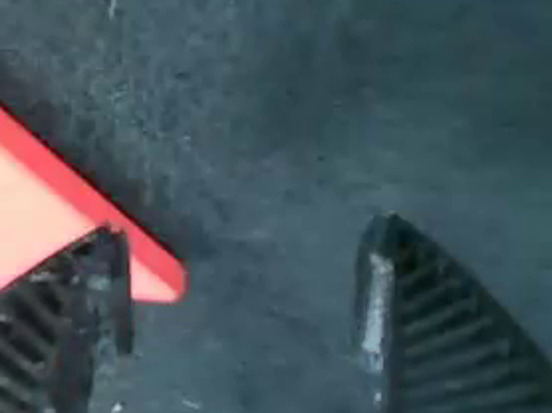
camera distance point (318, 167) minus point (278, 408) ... -3.0 cm
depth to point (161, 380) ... 16.9 cm
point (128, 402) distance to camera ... 17.2 cm
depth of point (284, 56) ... 13.2 cm
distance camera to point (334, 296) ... 15.8 cm
